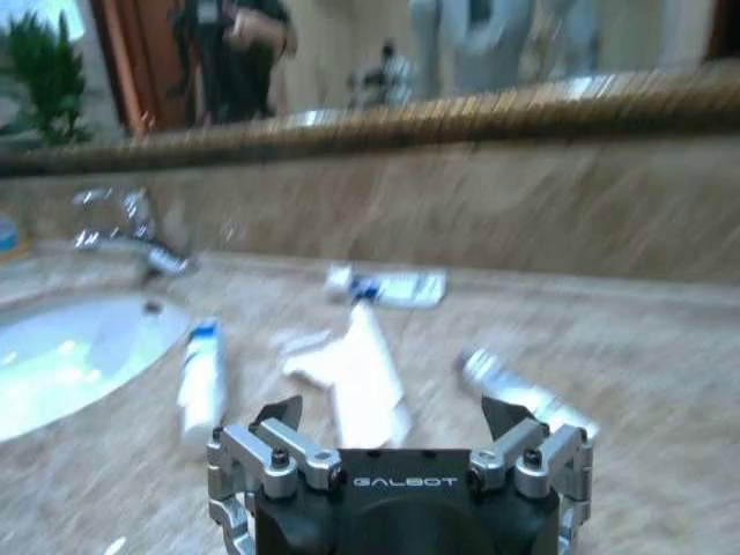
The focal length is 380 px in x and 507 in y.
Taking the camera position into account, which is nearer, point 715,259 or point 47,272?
point 715,259

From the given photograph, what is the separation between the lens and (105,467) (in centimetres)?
30.8

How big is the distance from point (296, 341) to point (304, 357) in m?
0.039

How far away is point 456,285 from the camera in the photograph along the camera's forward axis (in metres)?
0.509

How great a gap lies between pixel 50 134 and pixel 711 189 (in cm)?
149.1

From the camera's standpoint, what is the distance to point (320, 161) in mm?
580

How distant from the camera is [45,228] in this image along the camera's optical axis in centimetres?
95.6

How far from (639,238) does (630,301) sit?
57 mm

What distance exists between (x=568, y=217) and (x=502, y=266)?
0.298ft

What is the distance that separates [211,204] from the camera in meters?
0.698

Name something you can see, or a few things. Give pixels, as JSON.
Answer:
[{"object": "small white tube", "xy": [517, 394]}, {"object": "flat white packet", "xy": [361, 372]}]

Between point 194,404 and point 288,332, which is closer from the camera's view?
point 194,404

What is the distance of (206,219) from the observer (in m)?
0.713

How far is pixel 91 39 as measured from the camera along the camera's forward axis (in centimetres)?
154.4

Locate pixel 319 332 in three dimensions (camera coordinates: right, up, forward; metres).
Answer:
(-0.062, -0.042, 0.451)

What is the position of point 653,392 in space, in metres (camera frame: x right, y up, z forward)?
(0.231, -0.065, 0.306)

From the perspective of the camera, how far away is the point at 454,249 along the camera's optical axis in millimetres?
527

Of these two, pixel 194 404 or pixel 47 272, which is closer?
pixel 194 404
